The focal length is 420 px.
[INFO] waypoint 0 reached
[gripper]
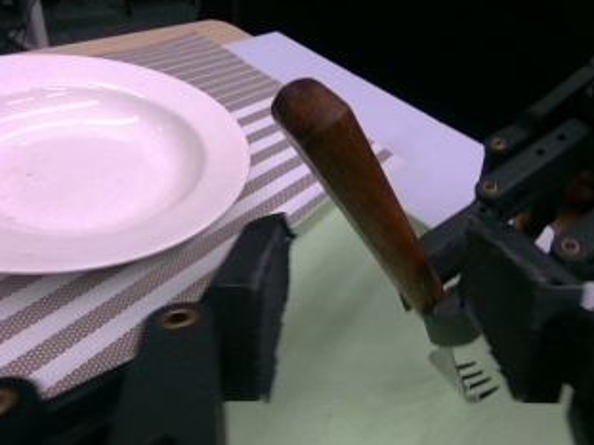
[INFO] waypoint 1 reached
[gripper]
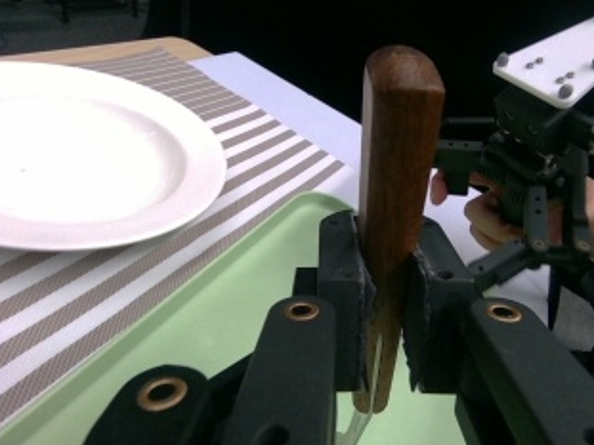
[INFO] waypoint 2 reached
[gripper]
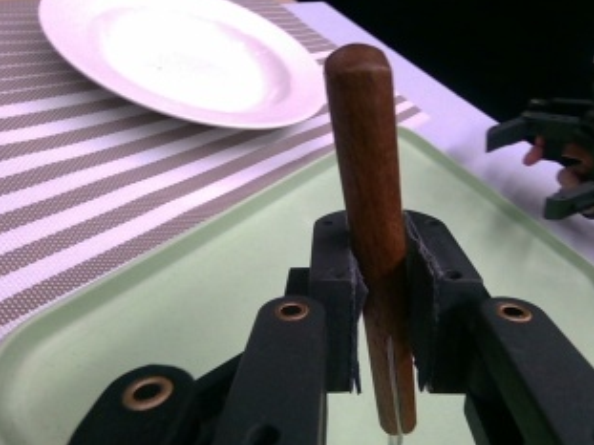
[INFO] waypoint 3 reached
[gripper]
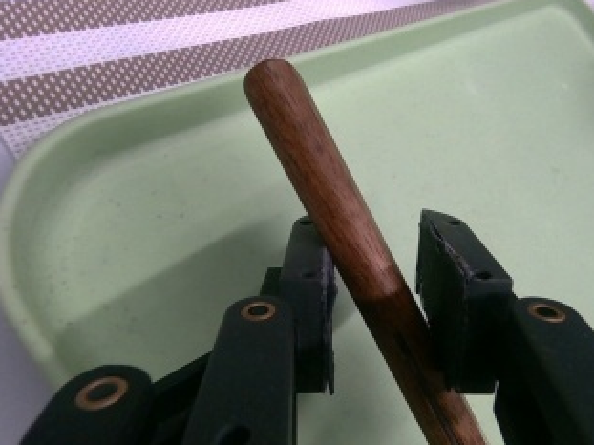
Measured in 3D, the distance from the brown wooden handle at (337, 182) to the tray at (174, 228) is 5.0cm.
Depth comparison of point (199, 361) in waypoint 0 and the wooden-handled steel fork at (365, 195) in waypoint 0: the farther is the wooden-handled steel fork at (365, 195) in waypoint 0.
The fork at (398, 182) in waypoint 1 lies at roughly 7.3cm from the camera.
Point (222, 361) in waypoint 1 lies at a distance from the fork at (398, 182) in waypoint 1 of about 20.6cm.
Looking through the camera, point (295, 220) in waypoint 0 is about 31.0cm away.
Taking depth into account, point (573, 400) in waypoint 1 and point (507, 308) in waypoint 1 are 2.1cm apart.
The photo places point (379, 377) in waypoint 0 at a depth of 23.2cm.
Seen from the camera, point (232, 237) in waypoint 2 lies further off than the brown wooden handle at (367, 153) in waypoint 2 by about 18.0cm.
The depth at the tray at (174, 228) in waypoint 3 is 10.8cm.
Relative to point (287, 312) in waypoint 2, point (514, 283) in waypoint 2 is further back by 24.3cm.
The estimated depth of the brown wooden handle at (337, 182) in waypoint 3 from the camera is 7.6cm.
